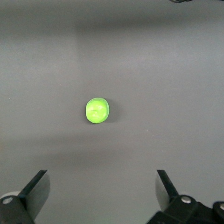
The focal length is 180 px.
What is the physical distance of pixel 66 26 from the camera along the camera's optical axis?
1.772ft

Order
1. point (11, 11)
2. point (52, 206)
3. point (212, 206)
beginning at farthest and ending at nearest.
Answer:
point (52, 206), point (11, 11), point (212, 206)

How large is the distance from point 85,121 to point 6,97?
0.27m

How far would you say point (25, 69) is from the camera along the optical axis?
0.56 metres

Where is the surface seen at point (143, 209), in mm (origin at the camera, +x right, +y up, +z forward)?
(113, -344, 632)

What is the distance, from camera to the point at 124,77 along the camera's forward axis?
0.56 m

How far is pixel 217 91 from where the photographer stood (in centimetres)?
55.9

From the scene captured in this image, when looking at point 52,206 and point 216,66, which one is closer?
point 216,66

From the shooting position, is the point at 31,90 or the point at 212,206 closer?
the point at 212,206

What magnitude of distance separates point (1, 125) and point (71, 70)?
30.0 cm

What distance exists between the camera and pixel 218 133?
0.58m

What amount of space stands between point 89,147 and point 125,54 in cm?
31.9

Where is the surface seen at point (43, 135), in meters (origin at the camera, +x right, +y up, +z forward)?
(-0.226, -0.078, 0.597)

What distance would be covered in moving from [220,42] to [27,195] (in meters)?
0.62

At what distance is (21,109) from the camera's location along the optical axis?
0.58 meters

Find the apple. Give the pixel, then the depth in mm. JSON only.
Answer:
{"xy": [98, 110], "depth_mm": 506}

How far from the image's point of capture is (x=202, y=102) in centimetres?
56.6

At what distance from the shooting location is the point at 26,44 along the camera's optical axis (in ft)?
1.81
